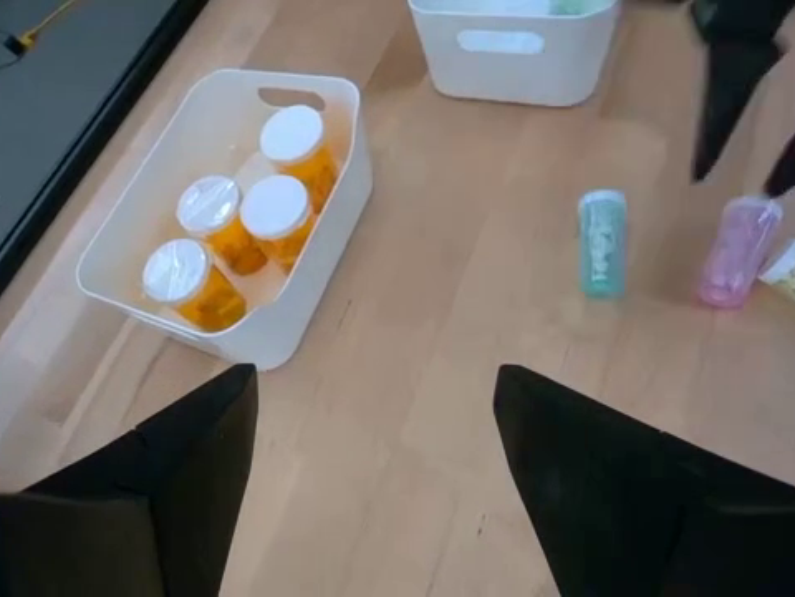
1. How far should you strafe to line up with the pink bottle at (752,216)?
Right by 232 mm
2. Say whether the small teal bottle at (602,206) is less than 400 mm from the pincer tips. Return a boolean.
True
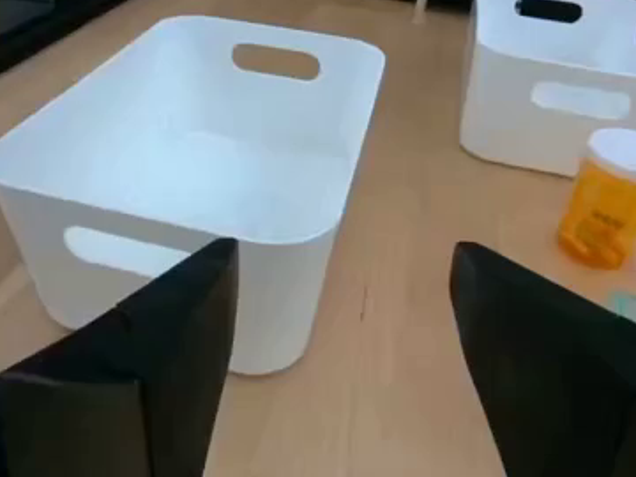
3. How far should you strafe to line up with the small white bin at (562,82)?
Right by 154 mm
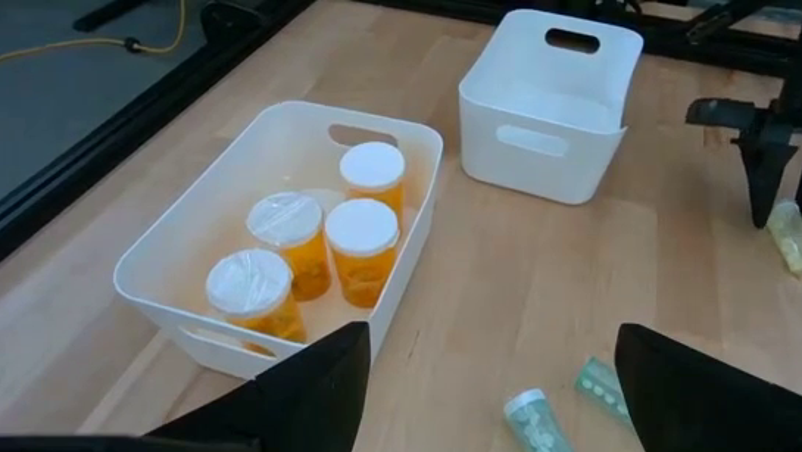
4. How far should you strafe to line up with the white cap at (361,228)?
Left by 65 mm
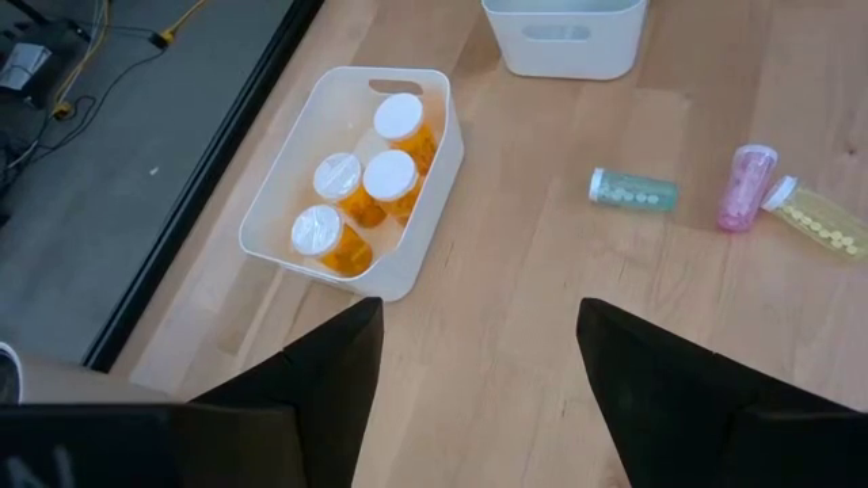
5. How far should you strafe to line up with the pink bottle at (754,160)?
Right by 226 mm
